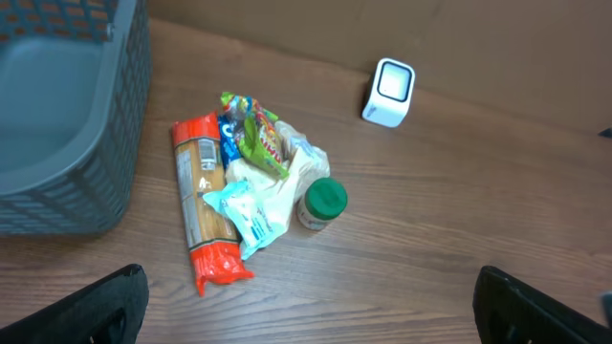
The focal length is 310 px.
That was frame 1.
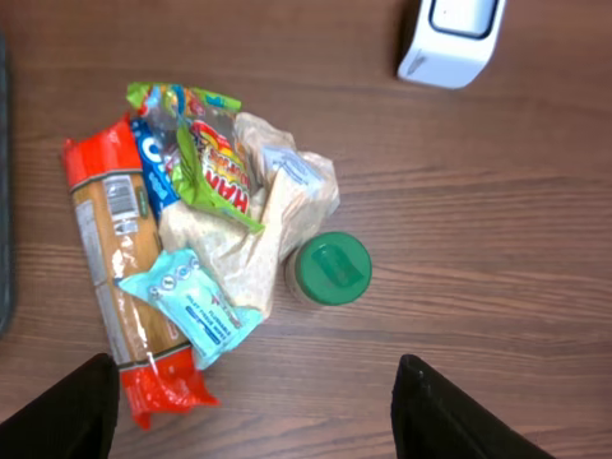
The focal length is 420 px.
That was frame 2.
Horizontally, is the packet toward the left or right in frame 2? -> left
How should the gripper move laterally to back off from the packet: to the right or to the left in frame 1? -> right
